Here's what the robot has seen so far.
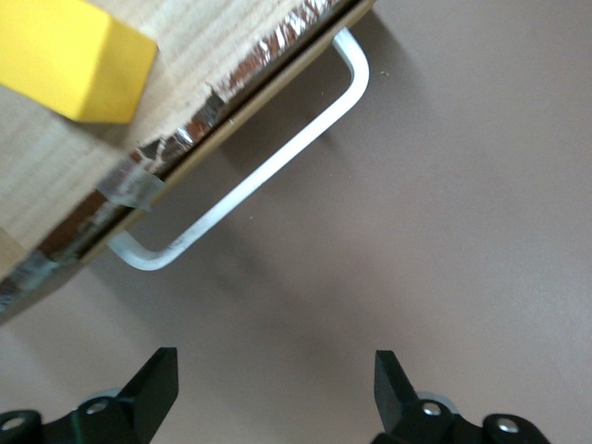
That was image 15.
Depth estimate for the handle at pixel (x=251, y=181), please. 18.8cm
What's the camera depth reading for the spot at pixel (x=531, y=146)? 30.9cm
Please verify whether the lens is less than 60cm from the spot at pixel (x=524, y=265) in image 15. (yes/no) yes
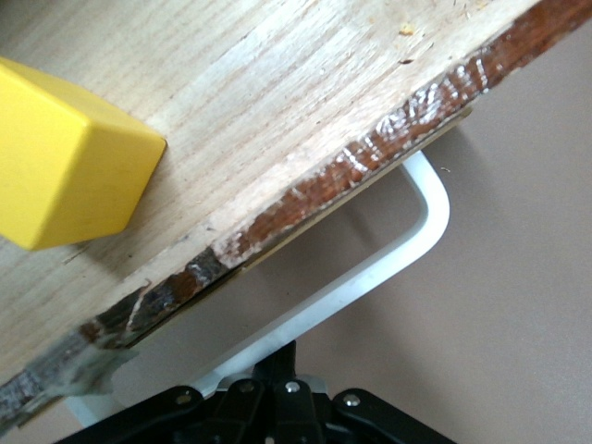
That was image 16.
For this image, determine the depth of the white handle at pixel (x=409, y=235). 12.3cm
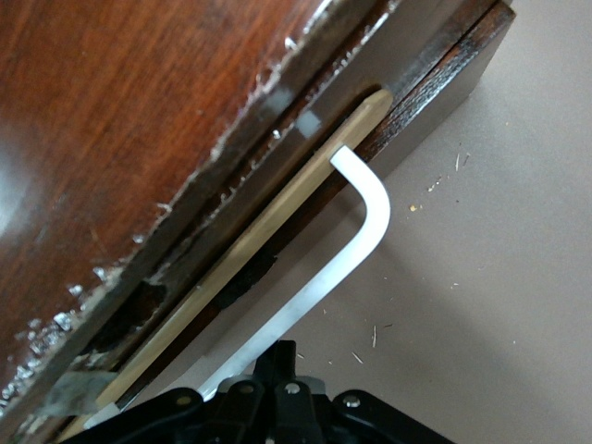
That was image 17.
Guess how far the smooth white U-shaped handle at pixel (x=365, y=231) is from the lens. 11.5cm
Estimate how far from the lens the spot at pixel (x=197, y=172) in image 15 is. 33.5cm
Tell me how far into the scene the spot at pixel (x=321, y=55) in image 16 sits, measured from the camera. 14.4cm
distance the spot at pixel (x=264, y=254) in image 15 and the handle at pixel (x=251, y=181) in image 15 16.8cm
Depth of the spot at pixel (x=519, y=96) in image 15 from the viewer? 30.1cm
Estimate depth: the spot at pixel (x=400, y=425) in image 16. 9.7cm
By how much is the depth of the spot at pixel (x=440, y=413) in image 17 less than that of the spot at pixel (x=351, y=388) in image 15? 10.8cm
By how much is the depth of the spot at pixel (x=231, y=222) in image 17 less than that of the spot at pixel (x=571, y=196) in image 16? 13.9cm
